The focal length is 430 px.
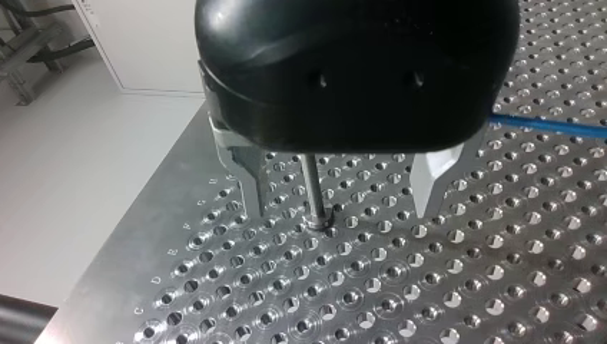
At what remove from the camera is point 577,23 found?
377 mm

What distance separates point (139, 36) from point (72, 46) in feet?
1.808

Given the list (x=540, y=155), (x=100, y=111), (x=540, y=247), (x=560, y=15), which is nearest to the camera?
(x=540, y=247)

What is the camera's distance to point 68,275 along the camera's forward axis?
1.164 m

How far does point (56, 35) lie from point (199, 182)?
1909 millimetres

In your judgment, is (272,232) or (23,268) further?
(23,268)

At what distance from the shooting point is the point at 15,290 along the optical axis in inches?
45.50

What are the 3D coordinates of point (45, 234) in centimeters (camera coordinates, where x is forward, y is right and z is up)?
(127.7, -77.0, -14.3)

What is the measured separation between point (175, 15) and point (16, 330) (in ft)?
4.270

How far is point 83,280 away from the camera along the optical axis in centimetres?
26.2

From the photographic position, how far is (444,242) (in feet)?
0.803

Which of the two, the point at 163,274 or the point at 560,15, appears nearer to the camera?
the point at 163,274

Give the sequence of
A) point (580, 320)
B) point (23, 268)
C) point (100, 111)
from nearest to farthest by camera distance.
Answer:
point (580, 320) < point (23, 268) < point (100, 111)

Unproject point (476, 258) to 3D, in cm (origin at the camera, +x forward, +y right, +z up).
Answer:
(23.5, 9.0, -3.9)

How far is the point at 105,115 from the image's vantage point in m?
1.642

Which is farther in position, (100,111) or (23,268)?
(100,111)

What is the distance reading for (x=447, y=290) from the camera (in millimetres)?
225

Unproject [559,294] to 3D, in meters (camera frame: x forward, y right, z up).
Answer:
(0.215, 0.124, -0.054)

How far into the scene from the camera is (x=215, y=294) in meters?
0.243

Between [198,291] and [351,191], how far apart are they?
0.112 m

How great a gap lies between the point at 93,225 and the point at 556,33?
1253mm

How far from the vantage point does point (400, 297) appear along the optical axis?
226 millimetres

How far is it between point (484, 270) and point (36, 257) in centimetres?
131.8
